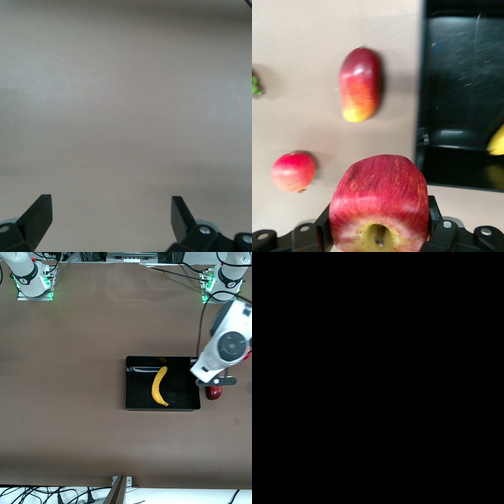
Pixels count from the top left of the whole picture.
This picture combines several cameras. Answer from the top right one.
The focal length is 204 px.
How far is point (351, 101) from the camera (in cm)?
31.0
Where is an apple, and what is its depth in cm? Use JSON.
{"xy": [378, 201], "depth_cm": 11.4}
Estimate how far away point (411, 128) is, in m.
0.370
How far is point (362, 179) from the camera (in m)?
0.126
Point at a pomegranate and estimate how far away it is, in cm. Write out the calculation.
Location: (293, 171)
Edge pixels: (293, 151), (293, 191)
Apparent size = 191 − 151 = 40 px
Physical size ≈ 7.7 cm
Depth = focal length × physical size ÷ apparent size = 204 × 7.7 ÷ 40 = 39.3 cm
